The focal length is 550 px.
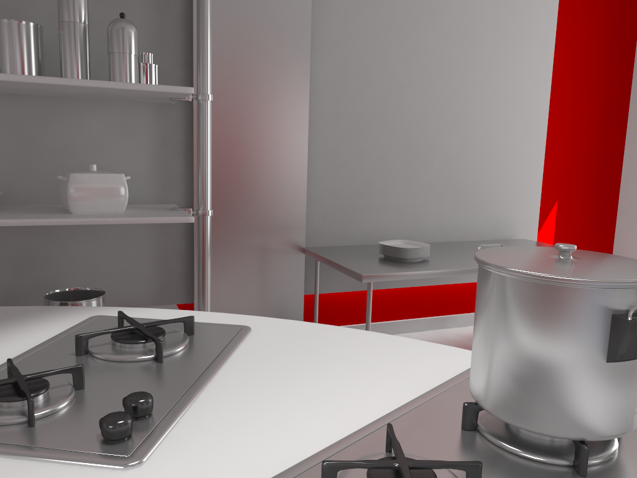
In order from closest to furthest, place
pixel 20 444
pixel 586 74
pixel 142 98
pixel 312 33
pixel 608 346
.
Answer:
pixel 608 346 → pixel 20 444 → pixel 142 98 → pixel 312 33 → pixel 586 74

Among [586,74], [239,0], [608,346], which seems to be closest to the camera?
[608,346]

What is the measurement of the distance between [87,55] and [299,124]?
3.61 feet

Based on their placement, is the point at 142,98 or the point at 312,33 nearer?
the point at 142,98

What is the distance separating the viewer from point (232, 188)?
2799mm

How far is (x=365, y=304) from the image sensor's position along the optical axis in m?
3.63

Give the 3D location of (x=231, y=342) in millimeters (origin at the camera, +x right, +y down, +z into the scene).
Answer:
(-140, 166, 892)

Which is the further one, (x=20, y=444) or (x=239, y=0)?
(x=239, y=0)

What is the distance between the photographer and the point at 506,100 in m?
3.45

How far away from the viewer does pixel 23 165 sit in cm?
249

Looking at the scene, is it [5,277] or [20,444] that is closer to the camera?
[20,444]

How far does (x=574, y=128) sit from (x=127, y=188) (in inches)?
130

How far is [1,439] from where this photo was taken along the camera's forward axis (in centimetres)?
58

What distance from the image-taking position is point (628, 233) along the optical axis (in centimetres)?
430

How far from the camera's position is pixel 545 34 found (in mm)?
3485

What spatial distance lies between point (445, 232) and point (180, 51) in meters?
1.86

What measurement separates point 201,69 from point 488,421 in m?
2.12

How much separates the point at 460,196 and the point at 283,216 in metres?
1.19

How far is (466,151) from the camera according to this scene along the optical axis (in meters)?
3.39

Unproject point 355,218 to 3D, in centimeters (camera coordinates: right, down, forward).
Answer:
(21, -12, 317)

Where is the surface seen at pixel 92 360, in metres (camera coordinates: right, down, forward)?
(-0.33, 0.18, 0.80)

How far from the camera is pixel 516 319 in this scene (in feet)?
1.82

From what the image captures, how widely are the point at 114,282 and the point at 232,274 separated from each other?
58cm
